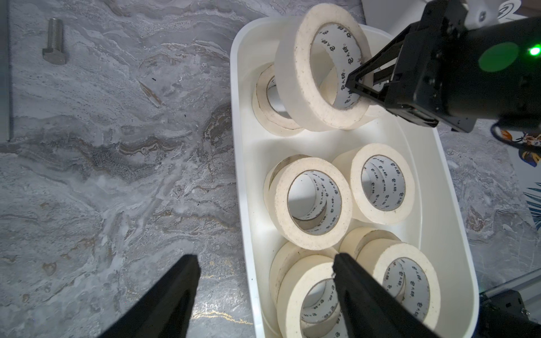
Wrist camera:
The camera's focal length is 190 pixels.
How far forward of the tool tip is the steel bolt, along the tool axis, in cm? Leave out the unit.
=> 24.9
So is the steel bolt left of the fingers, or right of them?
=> left
